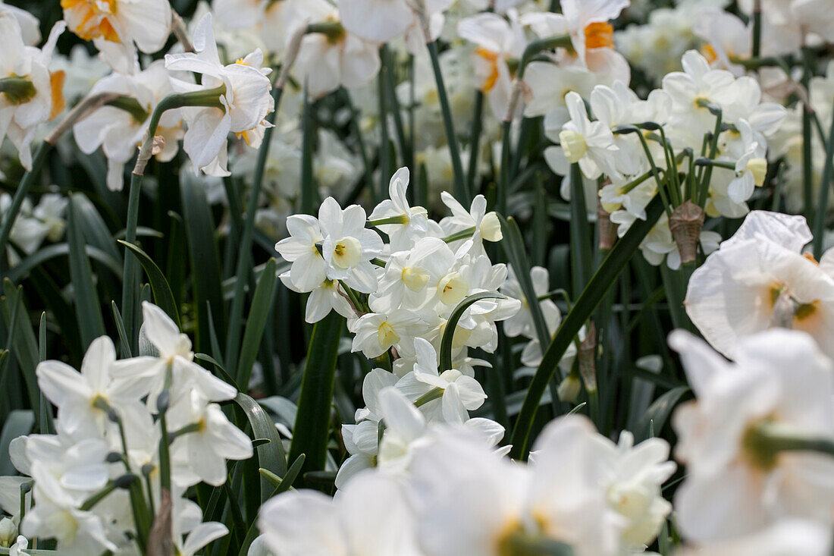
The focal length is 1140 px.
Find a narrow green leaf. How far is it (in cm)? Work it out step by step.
Location: (578, 321)
Edges: (513, 457), (656, 196)
Size in the image = sqrt((656 - 513)**2 + (457 - 196)**2) = 298 px
Actual size ~ 14.2 cm
Distance = focal length * actual size / size in the image = 1140 * 14.2 / 298 = 54.3 cm
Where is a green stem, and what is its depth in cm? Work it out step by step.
Location: (249, 237)
Edges: (243, 384), (276, 87)
Size in the image = sqrt((276 - 243)**2 + (384 - 87)**2) = 299 px
Actual size ~ 17.5 cm
Distance = focal length * actual size / size in the image = 1140 * 17.5 / 299 = 66.7 cm
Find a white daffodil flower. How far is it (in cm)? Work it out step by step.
Location: (233, 100)
Edges: (208, 14), (225, 174)
Size in the image = sqrt((225 - 208)**2 + (174 - 14)**2) = 161 px
Actual size ~ 7.3 cm
Distance = focal length * actual size / size in the image = 1140 * 7.3 / 161 = 51.7 cm
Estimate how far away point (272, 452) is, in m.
0.499
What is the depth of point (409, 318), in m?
0.478
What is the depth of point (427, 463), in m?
0.331
